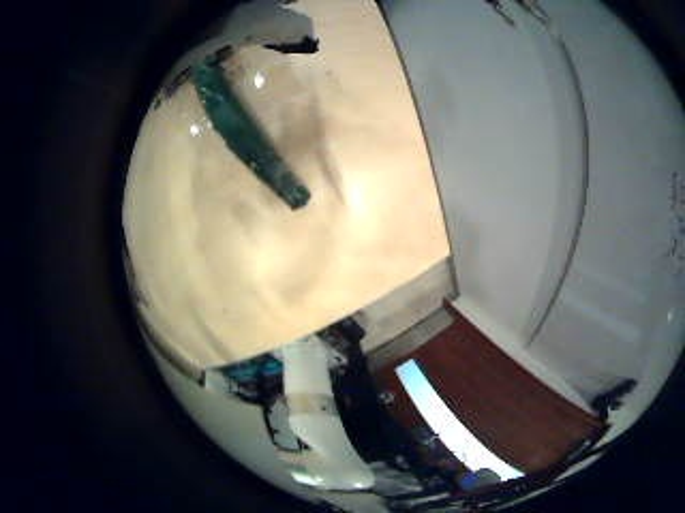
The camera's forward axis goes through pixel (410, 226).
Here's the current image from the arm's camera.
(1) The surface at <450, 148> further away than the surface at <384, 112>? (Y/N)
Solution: Y
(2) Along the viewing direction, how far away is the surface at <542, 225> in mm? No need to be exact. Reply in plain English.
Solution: It's roughly 509 mm from the lens.
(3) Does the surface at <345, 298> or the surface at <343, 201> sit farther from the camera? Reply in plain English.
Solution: Farther: the surface at <345, 298>
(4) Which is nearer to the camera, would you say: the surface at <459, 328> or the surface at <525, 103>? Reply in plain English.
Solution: Should be the surface at <525, 103>.
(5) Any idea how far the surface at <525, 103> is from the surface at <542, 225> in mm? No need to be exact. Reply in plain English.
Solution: The distance is about 442 mm.
